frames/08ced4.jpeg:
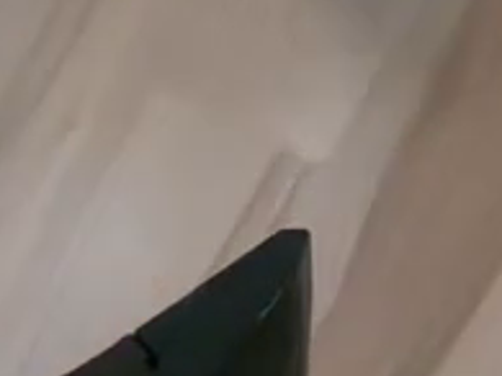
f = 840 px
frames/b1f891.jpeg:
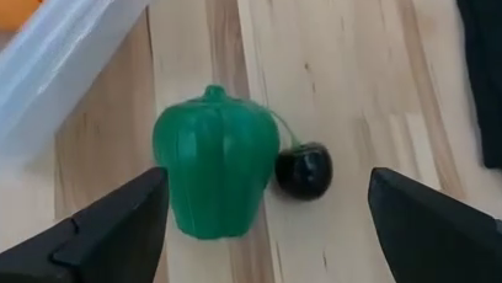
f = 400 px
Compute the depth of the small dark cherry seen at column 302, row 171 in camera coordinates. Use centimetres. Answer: 16.8
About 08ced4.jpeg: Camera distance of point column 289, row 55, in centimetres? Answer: 20.5
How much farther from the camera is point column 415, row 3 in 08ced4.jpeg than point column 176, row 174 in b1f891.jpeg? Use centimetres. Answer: 5.6
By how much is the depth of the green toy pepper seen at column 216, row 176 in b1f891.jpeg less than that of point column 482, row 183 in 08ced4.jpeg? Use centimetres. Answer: 7.3
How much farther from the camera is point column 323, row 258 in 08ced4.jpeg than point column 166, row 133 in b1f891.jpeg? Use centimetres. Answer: 7.5
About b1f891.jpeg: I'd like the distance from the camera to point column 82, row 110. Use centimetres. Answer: 17.7
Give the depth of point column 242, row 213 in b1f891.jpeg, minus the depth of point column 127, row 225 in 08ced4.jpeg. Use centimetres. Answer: -6.8
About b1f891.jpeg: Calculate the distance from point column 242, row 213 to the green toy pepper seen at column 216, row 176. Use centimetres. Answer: 1.9
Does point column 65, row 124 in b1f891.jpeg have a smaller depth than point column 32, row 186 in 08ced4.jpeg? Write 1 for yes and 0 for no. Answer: 1
